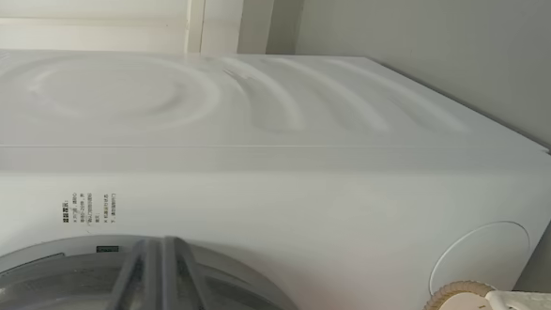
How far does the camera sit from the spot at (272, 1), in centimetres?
~106.4 centimetres.
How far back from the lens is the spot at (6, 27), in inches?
~38.4 inches.
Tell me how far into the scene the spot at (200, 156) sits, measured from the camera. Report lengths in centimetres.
~37.7 centimetres.
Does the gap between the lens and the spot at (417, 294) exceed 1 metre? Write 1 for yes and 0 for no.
0
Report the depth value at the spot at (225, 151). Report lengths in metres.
~0.389 metres.
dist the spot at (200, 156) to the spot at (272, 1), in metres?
~0.767 metres.
